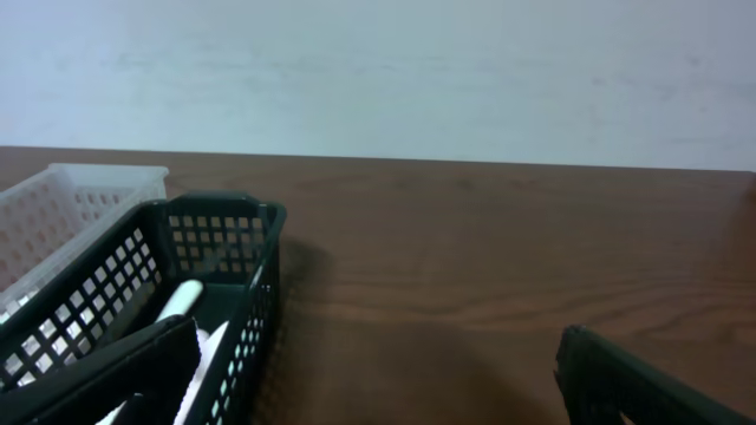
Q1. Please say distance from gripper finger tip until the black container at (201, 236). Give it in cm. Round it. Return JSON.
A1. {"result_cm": 29}

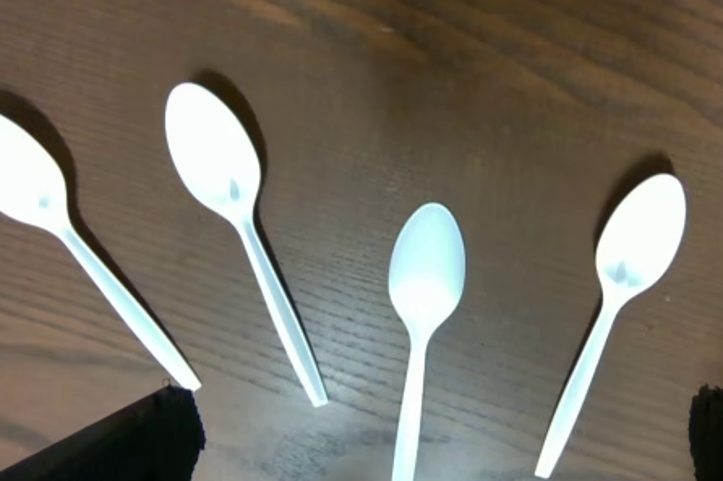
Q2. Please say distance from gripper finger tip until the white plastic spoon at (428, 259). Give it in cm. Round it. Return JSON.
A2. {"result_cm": 17}

